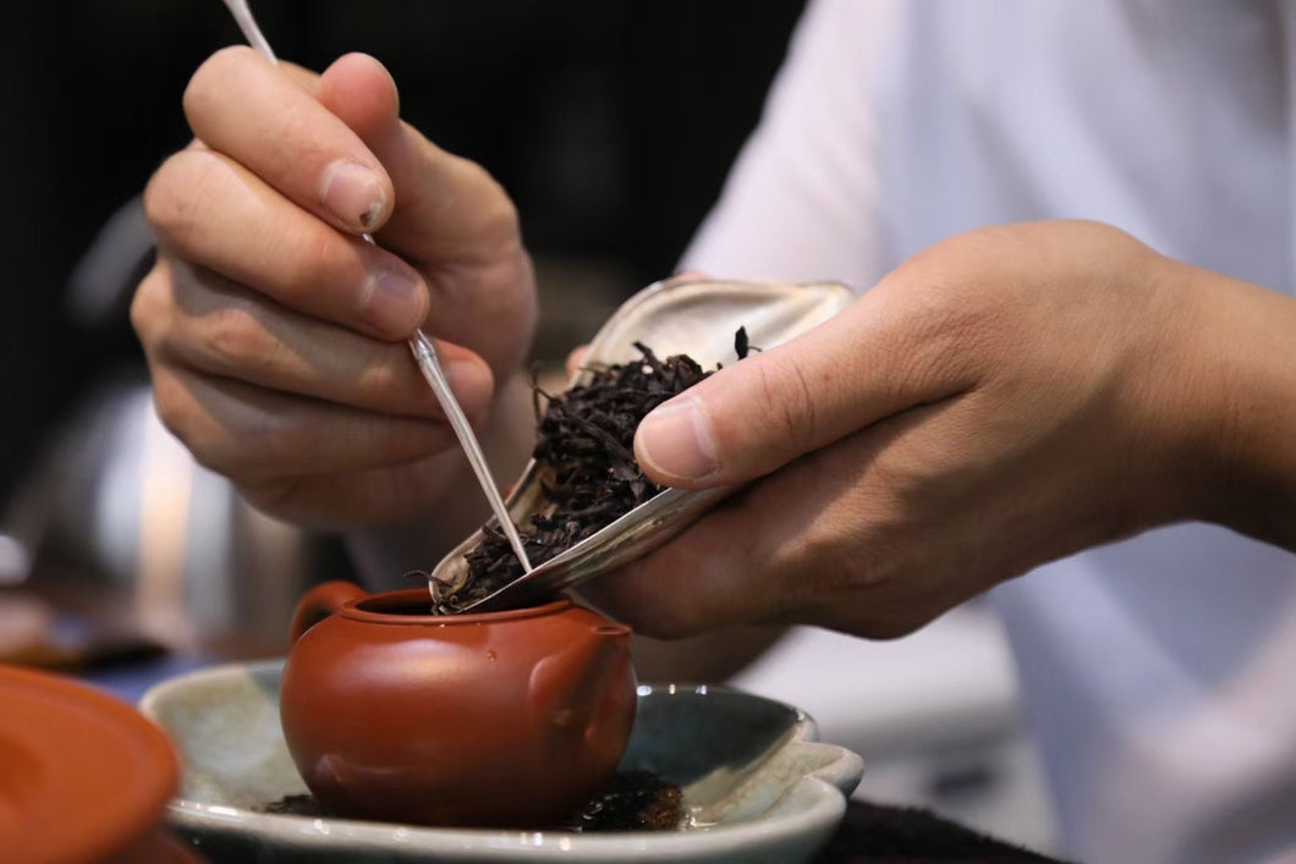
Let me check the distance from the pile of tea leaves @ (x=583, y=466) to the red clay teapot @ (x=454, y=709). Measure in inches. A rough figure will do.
3 inches
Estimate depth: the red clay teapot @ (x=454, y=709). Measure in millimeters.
411 millimeters
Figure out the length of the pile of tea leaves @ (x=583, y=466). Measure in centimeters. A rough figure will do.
10 centimeters
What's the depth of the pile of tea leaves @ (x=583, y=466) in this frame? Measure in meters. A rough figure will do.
0.48 meters
